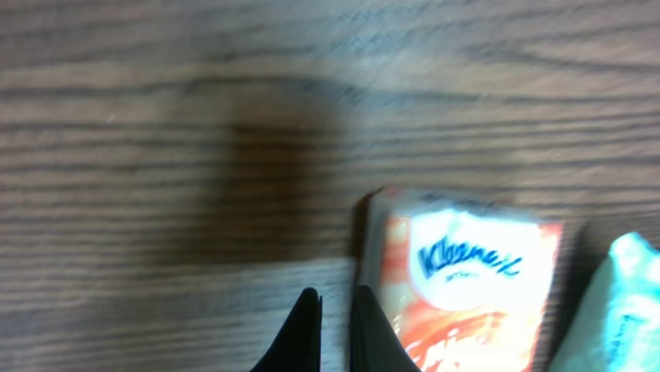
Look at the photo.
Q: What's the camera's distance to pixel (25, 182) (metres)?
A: 0.101
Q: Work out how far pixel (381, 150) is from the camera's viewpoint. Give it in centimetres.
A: 10.8
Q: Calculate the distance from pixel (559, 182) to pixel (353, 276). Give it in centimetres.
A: 7.9
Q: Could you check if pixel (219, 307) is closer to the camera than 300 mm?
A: Yes.
